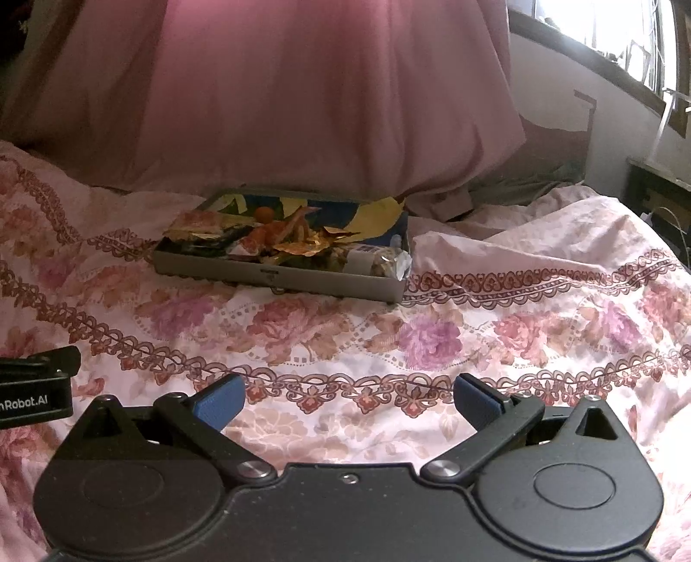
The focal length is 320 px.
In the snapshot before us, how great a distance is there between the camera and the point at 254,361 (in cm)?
31.5

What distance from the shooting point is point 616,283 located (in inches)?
16.44

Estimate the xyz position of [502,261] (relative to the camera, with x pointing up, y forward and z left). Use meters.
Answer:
(0.053, 0.436, -0.226)

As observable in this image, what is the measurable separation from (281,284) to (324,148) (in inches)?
15.72

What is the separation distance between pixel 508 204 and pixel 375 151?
0.346 m

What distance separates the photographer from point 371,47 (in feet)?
1.563

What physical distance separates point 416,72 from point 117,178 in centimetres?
80.9

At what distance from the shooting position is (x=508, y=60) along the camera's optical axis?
0.510m

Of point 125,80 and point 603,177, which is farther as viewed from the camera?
point 603,177

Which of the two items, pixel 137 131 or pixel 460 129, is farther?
pixel 137 131

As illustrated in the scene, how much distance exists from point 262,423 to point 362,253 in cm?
23.7

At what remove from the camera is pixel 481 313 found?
407 millimetres

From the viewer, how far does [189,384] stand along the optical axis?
10.69 inches

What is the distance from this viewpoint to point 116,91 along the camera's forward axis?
575 millimetres

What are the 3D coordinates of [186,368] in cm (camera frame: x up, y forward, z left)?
(-7.0, 29.1, 16.3)

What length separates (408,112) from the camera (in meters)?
0.558

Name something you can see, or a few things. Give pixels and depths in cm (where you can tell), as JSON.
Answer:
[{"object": "clear nut pack", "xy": [382, 261]}, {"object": "shallow grey box", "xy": [276, 278], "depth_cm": 39.8}, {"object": "large pink pillow", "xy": [268, 87], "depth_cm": 61.3}, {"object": "pink floral bedspread", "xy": [518, 311], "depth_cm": 40.7}, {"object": "window", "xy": [613, 34]}]
